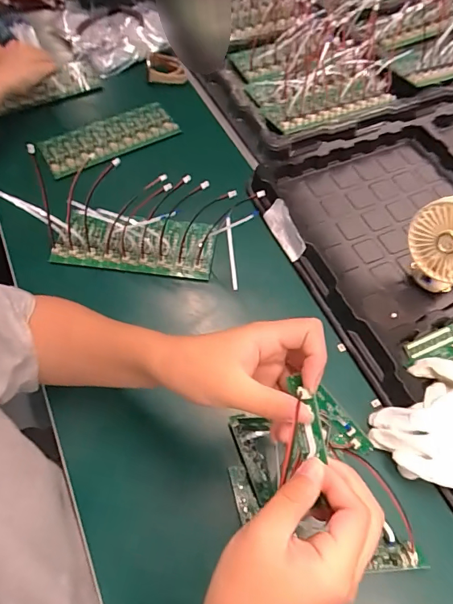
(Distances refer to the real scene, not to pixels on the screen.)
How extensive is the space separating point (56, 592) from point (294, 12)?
0.798m

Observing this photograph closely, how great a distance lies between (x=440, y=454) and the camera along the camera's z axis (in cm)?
36.6

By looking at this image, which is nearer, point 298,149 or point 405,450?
point 405,450

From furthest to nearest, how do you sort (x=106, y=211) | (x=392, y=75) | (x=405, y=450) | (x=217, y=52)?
(x=217, y=52)
(x=392, y=75)
(x=106, y=211)
(x=405, y=450)

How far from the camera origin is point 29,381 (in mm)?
366

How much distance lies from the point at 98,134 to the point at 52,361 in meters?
0.393

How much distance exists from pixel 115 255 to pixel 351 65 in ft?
1.522

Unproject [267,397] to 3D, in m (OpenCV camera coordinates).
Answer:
(0.025, 0.060, 0.260)

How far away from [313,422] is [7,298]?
287 millimetres

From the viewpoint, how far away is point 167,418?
44.0 centimetres

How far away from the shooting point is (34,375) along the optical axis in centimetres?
36.7

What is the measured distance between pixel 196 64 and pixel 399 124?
1.241ft

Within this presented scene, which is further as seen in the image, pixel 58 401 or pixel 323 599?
pixel 58 401

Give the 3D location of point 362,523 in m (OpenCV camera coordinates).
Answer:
(0.075, 0.121, 0.228)

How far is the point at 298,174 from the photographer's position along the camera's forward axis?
560 millimetres

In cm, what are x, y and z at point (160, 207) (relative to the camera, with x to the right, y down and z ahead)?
(-7.3, -10.3, 45.5)

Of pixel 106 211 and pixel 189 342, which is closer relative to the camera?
pixel 189 342

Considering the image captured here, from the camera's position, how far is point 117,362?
31.8 cm

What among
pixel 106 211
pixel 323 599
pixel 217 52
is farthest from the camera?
pixel 217 52

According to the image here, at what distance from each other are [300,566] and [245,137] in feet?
1.802

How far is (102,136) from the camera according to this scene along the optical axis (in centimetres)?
61.0

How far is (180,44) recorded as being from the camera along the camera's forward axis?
74.4 centimetres

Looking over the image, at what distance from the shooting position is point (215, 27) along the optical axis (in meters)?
0.744
